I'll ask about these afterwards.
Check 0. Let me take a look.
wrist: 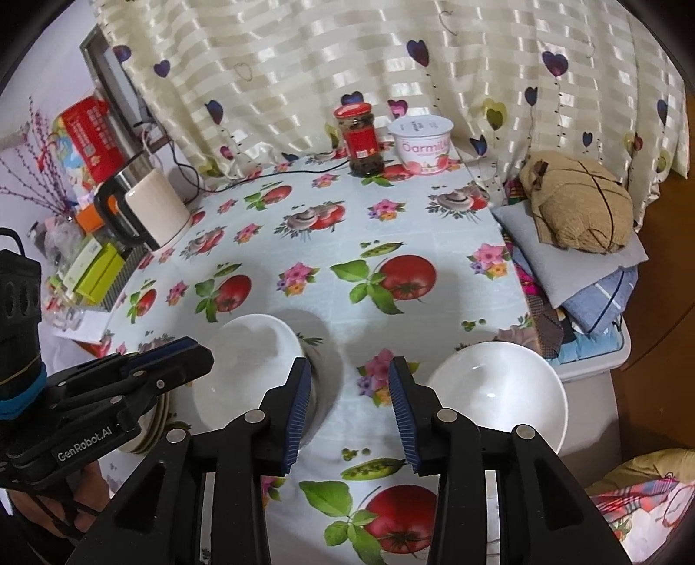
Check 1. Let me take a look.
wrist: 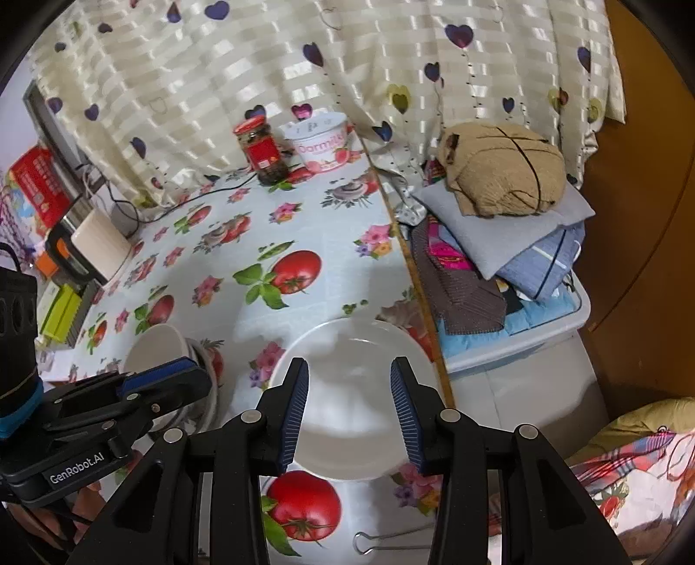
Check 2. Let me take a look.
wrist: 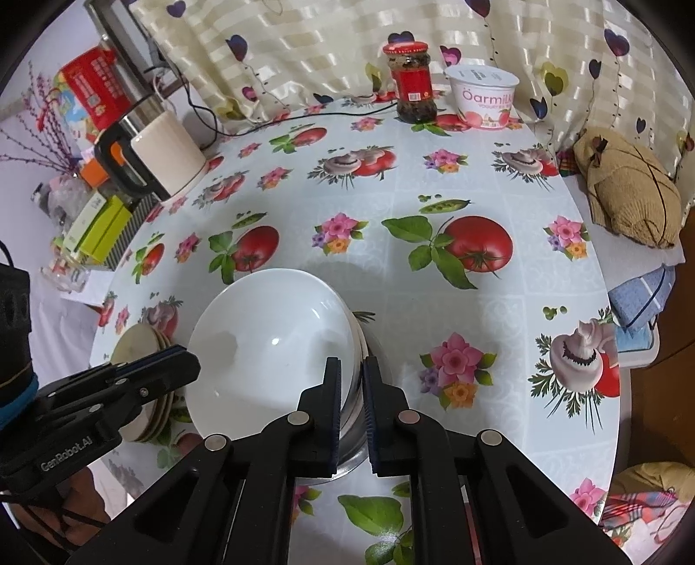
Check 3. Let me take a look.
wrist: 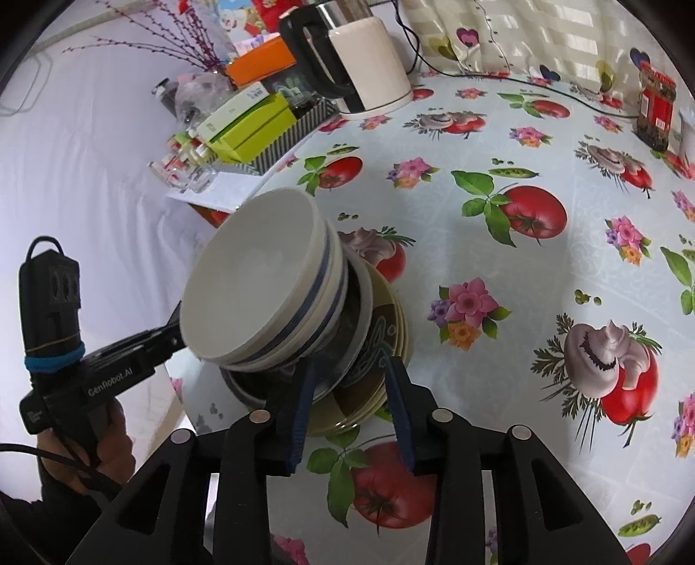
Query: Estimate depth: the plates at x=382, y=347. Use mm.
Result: 166 mm
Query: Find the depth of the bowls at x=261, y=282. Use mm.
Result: 147 mm
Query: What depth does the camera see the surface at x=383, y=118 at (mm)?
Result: 365 mm
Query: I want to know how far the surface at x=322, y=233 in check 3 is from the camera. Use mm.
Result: 121 mm
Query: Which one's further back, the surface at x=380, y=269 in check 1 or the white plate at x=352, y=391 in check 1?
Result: the surface at x=380, y=269 in check 1
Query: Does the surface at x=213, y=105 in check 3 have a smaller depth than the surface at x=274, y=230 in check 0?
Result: no
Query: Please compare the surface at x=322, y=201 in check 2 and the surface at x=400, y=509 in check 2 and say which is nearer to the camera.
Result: the surface at x=400, y=509 in check 2
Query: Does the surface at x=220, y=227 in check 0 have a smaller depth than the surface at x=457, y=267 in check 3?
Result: no
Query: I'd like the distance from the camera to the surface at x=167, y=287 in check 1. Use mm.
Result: 386 mm
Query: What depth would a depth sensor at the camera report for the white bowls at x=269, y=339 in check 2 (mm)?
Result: 171 mm
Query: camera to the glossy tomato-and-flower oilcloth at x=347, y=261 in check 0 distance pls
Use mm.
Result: 341 mm
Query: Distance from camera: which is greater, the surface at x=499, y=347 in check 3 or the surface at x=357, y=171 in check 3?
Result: the surface at x=357, y=171 in check 3
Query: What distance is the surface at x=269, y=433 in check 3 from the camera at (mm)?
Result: 73 mm
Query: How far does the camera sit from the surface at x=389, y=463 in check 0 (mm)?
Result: 192 mm
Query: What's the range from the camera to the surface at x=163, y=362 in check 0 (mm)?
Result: 120 mm
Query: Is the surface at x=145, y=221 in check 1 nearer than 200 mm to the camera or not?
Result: no
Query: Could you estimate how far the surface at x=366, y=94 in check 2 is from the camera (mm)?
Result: 438 mm
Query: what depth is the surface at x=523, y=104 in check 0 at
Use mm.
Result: 343 mm
